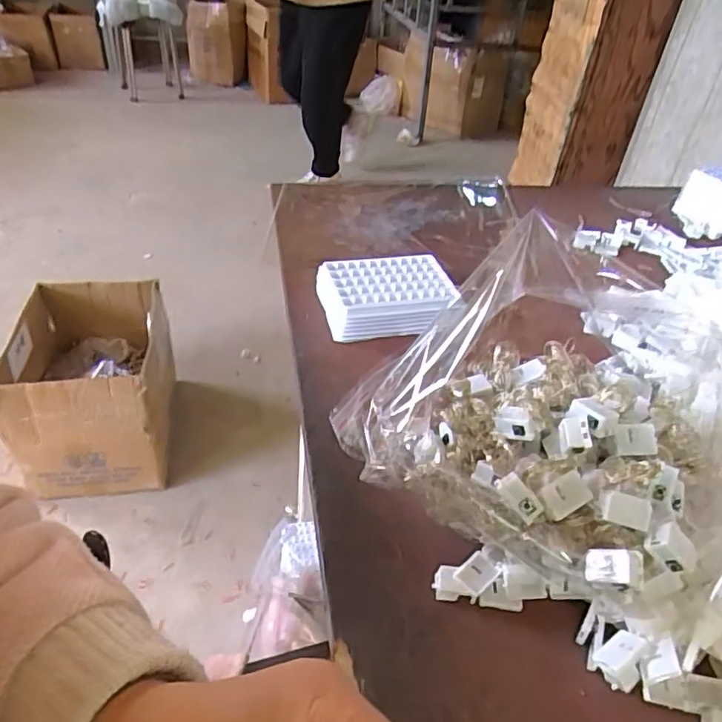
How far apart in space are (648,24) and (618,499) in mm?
1281

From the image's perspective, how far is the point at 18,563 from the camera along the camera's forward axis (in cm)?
26.9

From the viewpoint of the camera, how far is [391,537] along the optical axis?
1.302 feet

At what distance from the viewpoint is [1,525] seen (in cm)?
29.0

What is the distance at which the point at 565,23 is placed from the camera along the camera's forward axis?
129.0cm

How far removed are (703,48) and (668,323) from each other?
93.3 centimetres

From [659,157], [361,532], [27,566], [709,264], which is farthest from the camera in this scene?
[659,157]

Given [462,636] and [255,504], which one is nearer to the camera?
[462,636]

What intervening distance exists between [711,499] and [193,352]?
148.7 cm

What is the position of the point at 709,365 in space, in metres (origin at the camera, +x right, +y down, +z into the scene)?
(0.295, 0.004, 0.488)

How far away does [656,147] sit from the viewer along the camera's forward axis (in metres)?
1.344

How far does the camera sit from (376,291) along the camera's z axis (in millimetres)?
576

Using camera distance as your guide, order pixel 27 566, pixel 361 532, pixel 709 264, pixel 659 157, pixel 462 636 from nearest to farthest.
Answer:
pixel 27 566 → pixel 462 636 → pixel 361 532 → pixel 709 264 → pixel 659 157

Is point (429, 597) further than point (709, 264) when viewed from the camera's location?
No

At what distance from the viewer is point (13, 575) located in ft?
0.861

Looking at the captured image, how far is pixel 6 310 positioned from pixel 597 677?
79.77 inches

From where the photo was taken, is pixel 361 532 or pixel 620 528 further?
pixel 361 532

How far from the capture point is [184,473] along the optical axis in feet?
4.748

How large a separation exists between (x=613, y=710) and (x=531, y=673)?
4.6cm

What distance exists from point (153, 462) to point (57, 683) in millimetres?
1028

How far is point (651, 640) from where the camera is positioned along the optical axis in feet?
1.046

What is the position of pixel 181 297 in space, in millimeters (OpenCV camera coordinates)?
(-614, -217, 1977)

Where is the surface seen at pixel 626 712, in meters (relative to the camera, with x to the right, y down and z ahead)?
(0.148, 0.196, 0.321)
